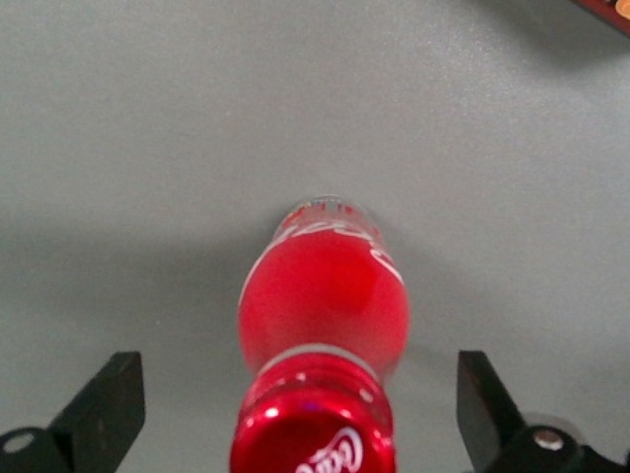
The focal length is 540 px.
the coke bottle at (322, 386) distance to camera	3.6 inches
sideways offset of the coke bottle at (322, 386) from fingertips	0.4 inches right
